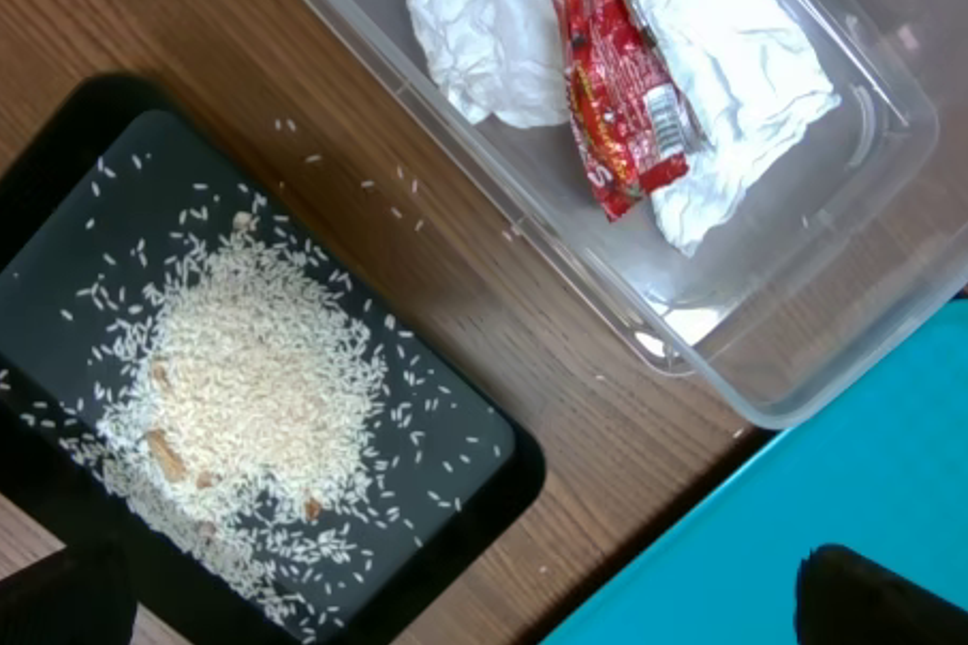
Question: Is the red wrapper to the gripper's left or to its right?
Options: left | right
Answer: right

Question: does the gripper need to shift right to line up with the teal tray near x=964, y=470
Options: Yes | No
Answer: Yes

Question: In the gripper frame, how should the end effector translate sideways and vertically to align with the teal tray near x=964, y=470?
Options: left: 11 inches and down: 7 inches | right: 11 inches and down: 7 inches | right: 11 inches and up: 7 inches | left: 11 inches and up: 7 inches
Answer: right: 11 inches and down: 7 inches

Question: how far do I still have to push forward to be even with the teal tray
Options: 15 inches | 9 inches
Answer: 9 inches

